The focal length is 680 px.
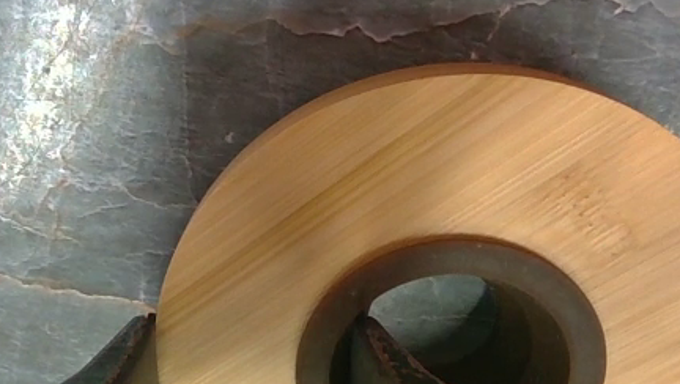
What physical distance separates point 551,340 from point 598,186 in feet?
0.112

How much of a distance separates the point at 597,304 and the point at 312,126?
65mm

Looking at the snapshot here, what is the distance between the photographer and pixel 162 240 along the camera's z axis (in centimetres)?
14.8

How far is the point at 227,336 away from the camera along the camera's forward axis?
0.133m

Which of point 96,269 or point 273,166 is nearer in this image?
point 273,166

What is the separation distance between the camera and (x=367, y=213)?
126 millimetres

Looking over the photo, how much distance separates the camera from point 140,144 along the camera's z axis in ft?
0.456

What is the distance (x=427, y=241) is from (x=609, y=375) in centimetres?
4.8

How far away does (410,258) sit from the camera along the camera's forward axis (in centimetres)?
12.9

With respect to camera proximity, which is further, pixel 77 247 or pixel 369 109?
pixel 77 247

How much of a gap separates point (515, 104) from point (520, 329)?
0.184 feet

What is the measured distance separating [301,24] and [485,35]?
0.119ft

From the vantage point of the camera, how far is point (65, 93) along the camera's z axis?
0.133 meters

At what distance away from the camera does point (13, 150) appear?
0.445ft

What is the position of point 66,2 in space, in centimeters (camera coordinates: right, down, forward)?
(-5.2, -3.6, 12.6)

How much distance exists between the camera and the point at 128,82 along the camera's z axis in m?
0.134

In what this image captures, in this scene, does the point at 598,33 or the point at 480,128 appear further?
the point at 598,33

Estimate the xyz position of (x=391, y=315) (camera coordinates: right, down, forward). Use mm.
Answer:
(12, 29, 162)

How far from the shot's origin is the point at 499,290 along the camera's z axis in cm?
15.7

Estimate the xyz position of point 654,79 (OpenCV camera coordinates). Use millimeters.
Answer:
(63, -22, 147)
